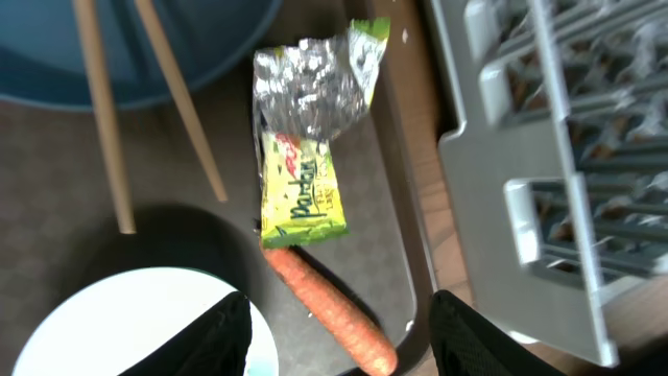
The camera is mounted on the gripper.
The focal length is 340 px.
Prompt: In this image, which is closer: the thin wooden chopstick at (168, 63) or the crinkled yellow-green wrapper at (303, 208)? Use a full sentence.
Response: The thin wooden chopstick at (168, 63) and the crinkled yellow-green wrapper at (303, 208) differ in depth, and the closer of them is the thin wooden chopstick.

Prompt: Not the length, the width: how wide is the crinkled yellow-green wrapper at (303, 208), in centimeters? Use a full sentence.
Response: Side to side, the width of the crinkled yellow-green wrapper at (303, 208) is about 5.1 centimeters.

Prompt: Can you estimate how far the large round blue plate at (214, 27) is from the crinkled yellow-green wrapper at (303, 208), in centimeters? Use a full sentence.
Response: The crinkled yellow-green wrapper at (303, 208) and the large round blue plate at (214, 27) are 12.2 centimeters apart.

